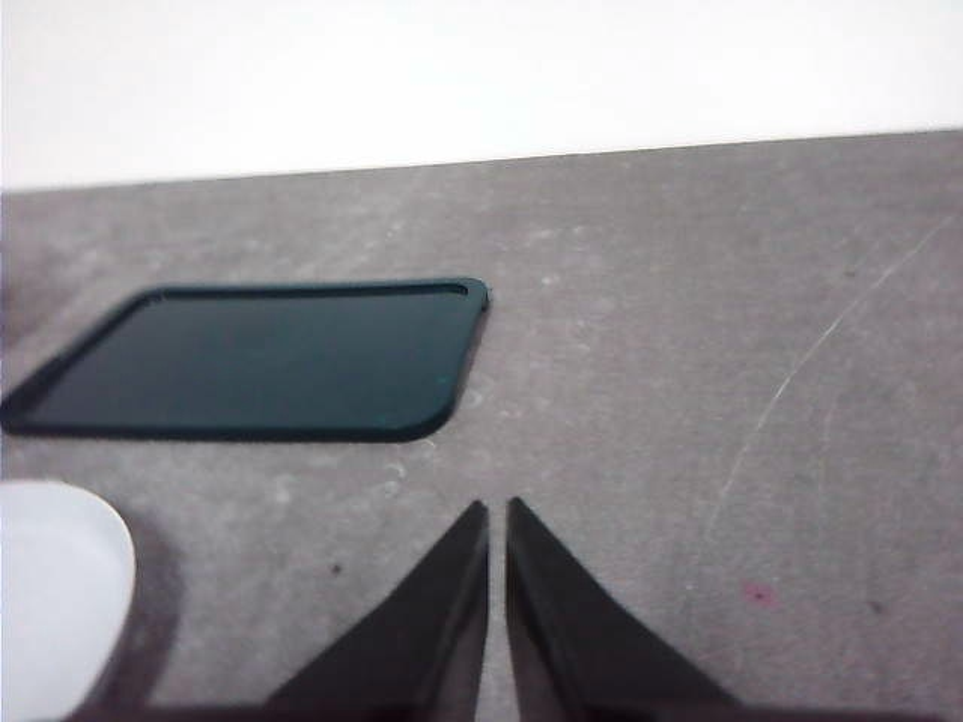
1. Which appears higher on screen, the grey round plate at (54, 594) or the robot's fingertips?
the robot's fingertips
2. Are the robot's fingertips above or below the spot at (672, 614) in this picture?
above
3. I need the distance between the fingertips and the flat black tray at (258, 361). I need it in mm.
316
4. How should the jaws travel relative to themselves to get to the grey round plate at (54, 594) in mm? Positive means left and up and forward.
[+174, -113, +114]
